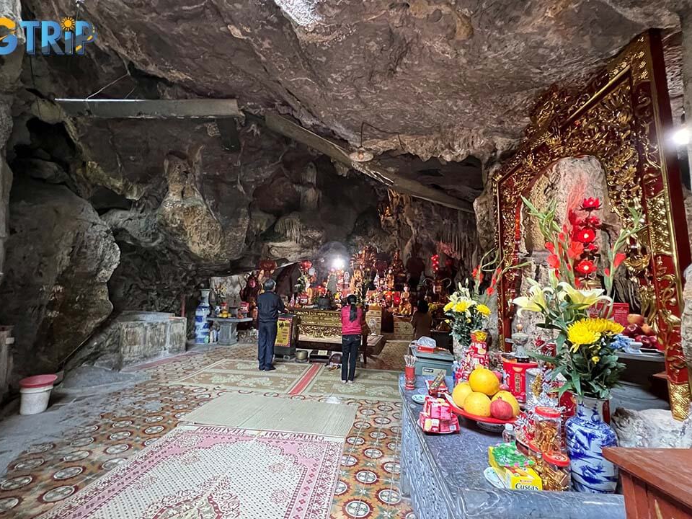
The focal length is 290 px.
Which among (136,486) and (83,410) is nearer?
(136,486)

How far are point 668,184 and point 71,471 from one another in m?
4.58

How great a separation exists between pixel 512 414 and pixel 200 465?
2.54 m

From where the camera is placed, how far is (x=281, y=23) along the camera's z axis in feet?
8.37

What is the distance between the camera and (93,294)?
5.43 metres

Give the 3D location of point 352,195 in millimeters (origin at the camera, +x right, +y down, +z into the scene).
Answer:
(305, -2714, 12370)

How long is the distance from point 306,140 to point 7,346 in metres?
4.98

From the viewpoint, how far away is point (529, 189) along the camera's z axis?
2966mm

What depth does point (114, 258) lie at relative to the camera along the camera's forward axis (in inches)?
223

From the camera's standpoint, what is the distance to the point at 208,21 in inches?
110

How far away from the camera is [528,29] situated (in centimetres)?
192

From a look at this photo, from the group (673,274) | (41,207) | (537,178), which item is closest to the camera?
(673,274)

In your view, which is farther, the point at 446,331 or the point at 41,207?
the point at 446,331

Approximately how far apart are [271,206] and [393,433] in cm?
856

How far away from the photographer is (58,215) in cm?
476

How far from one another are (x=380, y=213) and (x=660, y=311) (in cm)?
1068

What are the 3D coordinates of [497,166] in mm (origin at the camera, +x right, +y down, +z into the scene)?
(1817, -1109, 3455)

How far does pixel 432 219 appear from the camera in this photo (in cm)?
899

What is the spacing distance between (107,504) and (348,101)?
4.00 meters

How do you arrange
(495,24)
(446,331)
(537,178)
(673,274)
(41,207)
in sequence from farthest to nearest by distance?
(446,331)
(41,207)
(537,178)
(495,24)
(673,274)

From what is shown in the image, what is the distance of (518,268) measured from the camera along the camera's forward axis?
318 centimetres

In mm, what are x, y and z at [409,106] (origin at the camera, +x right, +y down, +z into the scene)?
(679, -1624, 3077)

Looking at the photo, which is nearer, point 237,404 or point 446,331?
point 237,404
